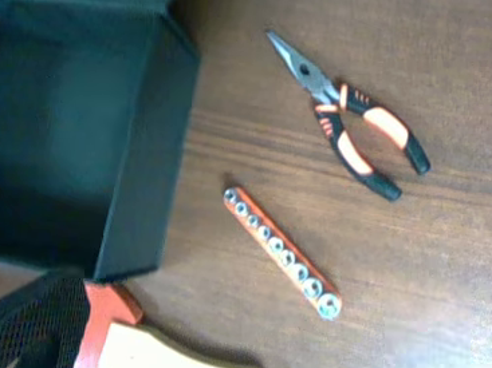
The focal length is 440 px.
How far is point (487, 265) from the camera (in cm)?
31.5
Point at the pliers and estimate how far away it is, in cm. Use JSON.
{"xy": [339, 99], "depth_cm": 33.9}
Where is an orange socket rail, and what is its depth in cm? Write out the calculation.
Position in the image: (315, 287)
Edges: (228, 187), (338, 314)
Size in the image = sqrt((338 - 228)^2 + (314 - 187)^2) = 168 px
Real size: about 12.2 cm
Depth = focal length * real size / size in the image = 440 * 12.2 / 168 = 32.0 cm
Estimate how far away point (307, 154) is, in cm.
34.7
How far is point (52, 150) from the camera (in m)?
0.373
